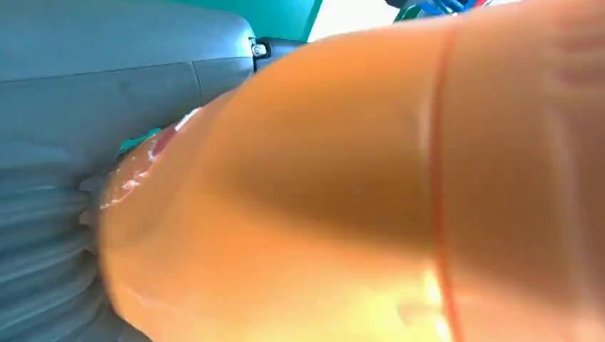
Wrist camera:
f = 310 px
the point at column 369, row 19 camera range: 905 mm
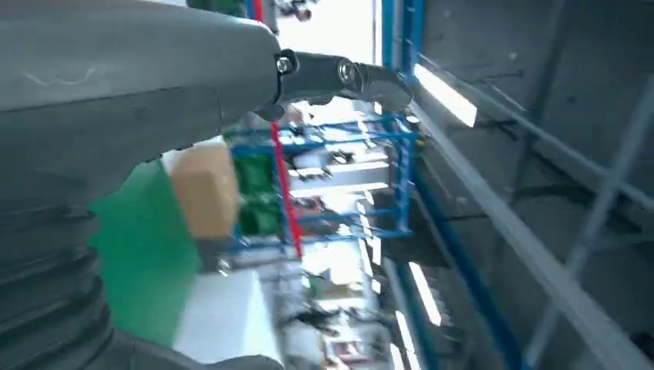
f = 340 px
the point at column 282, row 224 camera range: 3115 mm
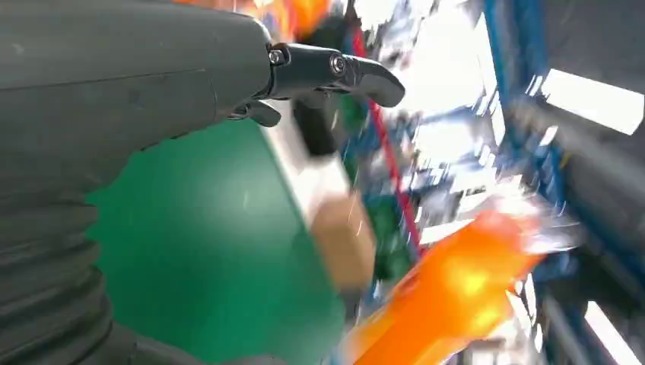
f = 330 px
the point at column 255, row 350 camera range: 564 mm
